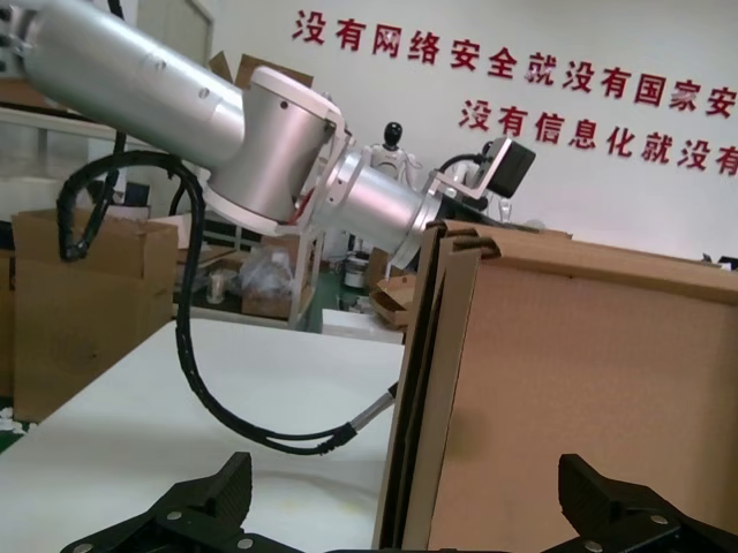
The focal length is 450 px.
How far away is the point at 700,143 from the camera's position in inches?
162.61

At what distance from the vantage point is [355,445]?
18.88 inches

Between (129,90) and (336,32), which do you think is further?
(336,32)

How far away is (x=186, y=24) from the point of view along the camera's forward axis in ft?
10.75

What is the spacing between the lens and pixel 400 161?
349.6 centimetres

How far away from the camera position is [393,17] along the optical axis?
4.00 metres

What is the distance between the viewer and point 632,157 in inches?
164.50

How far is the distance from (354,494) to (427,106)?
4227mm

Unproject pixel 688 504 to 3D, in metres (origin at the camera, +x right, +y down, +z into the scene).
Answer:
(0.169, 0.119, 0.237)

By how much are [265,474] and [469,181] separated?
31.7cm

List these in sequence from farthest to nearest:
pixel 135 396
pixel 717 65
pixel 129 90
1. pixel 717 65
2. pixel 135 396
3. pixel 129 90

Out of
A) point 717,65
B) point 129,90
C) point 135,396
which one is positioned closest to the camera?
point 129,90

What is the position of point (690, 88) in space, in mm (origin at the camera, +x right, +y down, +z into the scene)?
(2888, -1735, 4047)

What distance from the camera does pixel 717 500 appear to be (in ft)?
0.79

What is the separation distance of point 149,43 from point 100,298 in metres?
1.31

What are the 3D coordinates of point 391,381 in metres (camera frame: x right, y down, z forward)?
(0.028, 0.146, 0.645)

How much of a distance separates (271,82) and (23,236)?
4.604ft

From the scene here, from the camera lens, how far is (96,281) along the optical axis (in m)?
1.41

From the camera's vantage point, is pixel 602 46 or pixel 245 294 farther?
pixel 602 46

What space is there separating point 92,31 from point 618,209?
4689 millimetres

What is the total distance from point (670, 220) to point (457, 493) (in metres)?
4.93

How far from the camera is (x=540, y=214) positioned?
4276 millimetres

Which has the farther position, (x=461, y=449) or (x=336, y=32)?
(x=336, y=32)
